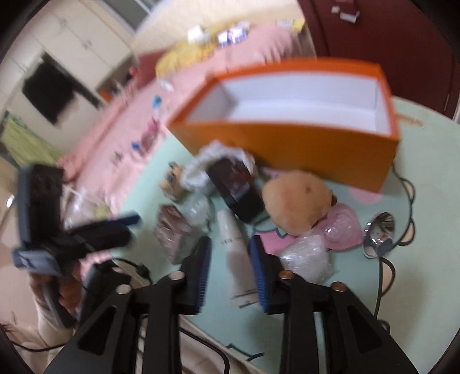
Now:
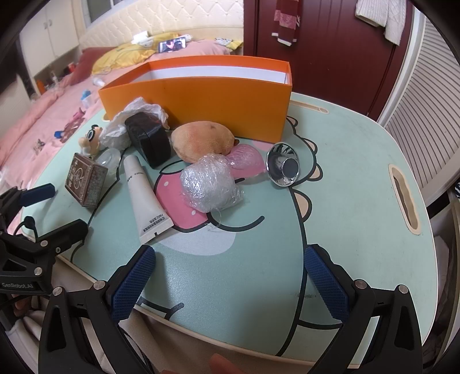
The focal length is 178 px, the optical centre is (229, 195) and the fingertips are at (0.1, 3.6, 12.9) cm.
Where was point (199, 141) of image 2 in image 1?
[295, 213]
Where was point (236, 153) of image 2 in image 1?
[332, 220]
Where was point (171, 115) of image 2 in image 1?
[256, 155]
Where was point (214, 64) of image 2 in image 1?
[292, 74]
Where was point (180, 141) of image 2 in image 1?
[273, 208]
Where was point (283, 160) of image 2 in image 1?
[378, 234]
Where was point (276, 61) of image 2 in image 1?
[364, 68]
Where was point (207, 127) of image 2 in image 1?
[302, 190]
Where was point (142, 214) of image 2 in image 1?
[238, 283]
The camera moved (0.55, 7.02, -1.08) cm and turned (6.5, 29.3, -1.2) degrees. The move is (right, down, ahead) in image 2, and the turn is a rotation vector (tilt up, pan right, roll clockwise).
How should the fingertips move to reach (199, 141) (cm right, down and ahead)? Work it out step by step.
In image 1: (295, 213)
Lens distortion: small
With the camera's turn undone = (295, 213) rotated by (-6.5, -29.3, 1.2) degrees = (201, 233)
Disparity in y = 233 - 141 = 92 px
Pixels from centre = 233 - 195 = 38 px
Depth = (focal length * move down - pixels from centre * move ahead) / disparity = (178 * 7.02 - 38 * (-1.08)) / 92 = (1249.56 - (-41.04)) / 92 = 1290.6 / 92 = 14.0 cm
Right of the camera ~ -2.5 cm
Down from the camera ~ -4.4 cm
From the fingertips = (right, down, depth) - fingertips = (-2.5, -4.4, 14.0) - (0.1, 3.6, 12.9) = (-2.6, -8.0, 1.1) cm
If I closed now, would that point be between the fingertips? no
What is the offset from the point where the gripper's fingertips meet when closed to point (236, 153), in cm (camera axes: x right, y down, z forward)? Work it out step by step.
In image 1: (332, 220)
Lens distortion: noticeable, but triangulation still works here
With the camera's turn undone = (332, 220) rotated by (-6.5, -29.3, 1.2) degrees = (232, 238)
Disparity in y = 238 - 153 = 85 px
Pixels from centre = 238 - 195 = 43 px
Depth = (focal length * move down - pixels from centre * move ahead) / disparity = (178 * 7.02 - 43 * (-1.08)) / 85 = (1249.56 - (-46.44)) / 85 = 1296 / 85 = 15.2 cm
Right of the camera = (x - centre x) * depth / focal length = (236 - 229) * 15.2 / 178 = 0.6 cm
Down from the camera = (y - centre y) * depth / focal length = (153 - 195) * 15.2 / 178 = -3.6 cm
From the fingertips = (right, down, depth) - fingertips = (0.6, -3.6, 15.2) - (0.1, 3.6, 12.9) = (0.5, -7.2, 2.3) cm
If I closed now, would that point be between the fingertips? no
